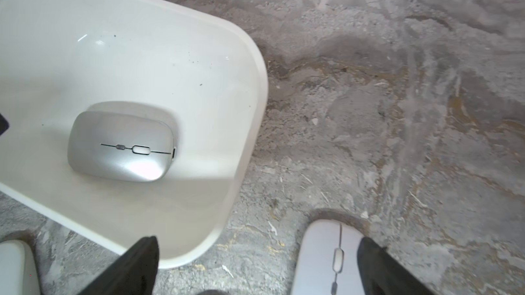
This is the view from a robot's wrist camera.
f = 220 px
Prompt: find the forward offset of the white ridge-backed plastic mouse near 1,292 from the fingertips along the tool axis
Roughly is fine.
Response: 5 cm from the fingertips.

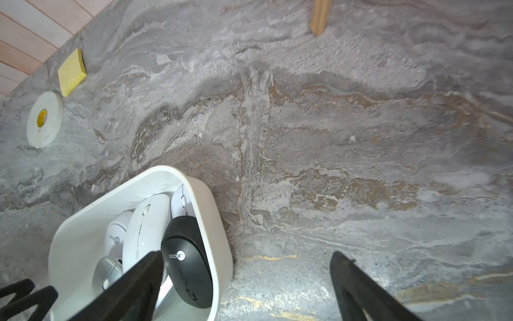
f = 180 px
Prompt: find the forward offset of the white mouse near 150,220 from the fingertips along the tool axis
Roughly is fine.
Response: 11 cm from the fingertips.

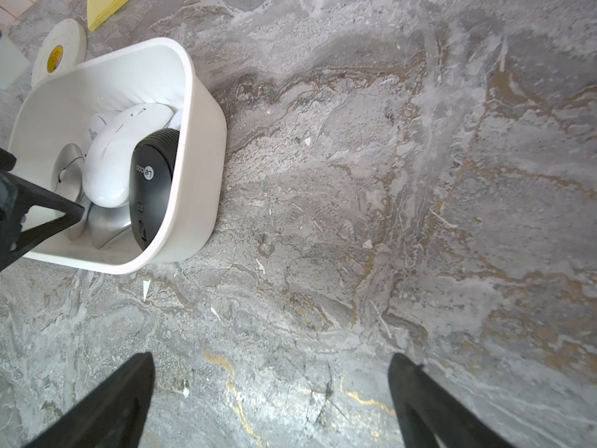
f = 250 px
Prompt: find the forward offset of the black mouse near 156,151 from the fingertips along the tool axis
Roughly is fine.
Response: 12 cm from the fingertips.

